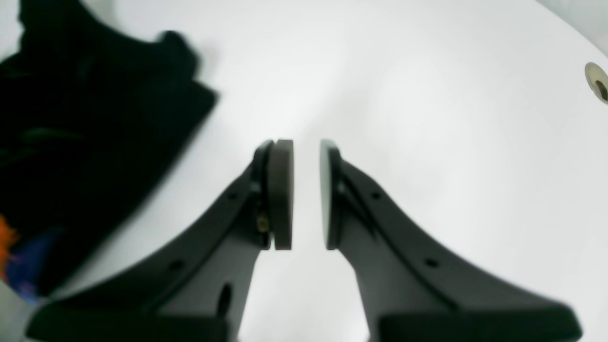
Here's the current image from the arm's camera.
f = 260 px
the t-shirt at <71, 143> distance from the spot at <95, 243> (inches) ... 3.5
line length the spot at <4, 302> to the spot at <162, 71> (inches) ... 8.8
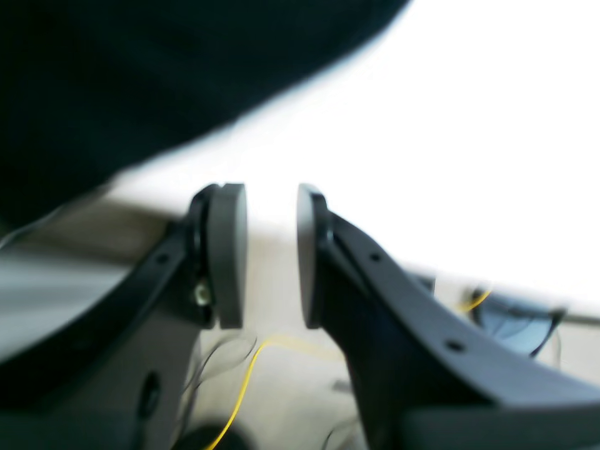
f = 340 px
the spot at <593, 340> distance from the spot at <533, 344> (inches) ... 10.3
line length the spot at <565, 359> to the spot at <471, 314> (inches) ... 14.0
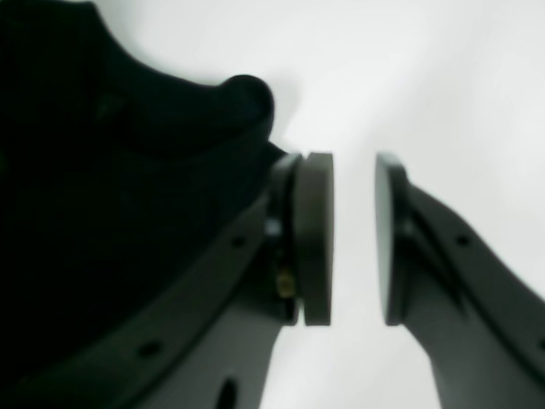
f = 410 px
the spot at <112, 351> distance from the spot at <78, 65> (inches) ... 11.8
line length the spot at <190, 121> to the spot at <153, 166> (inches) ... 1.6
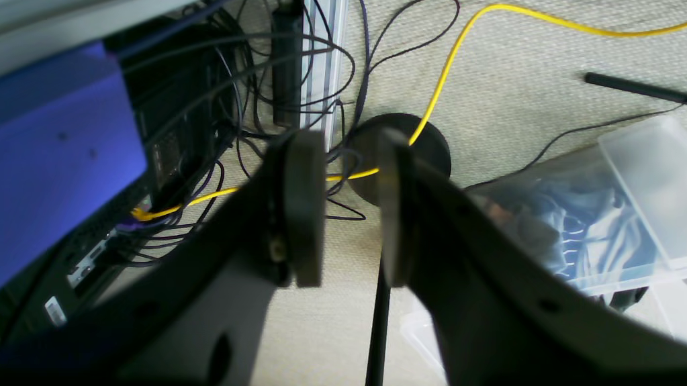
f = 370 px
the spot at <348, 260> distance from the spot at <404, 100> (inches) ... 18.5
line length the spot at <146, 142> to the spot at <9, 130> (inches) ... 17.5
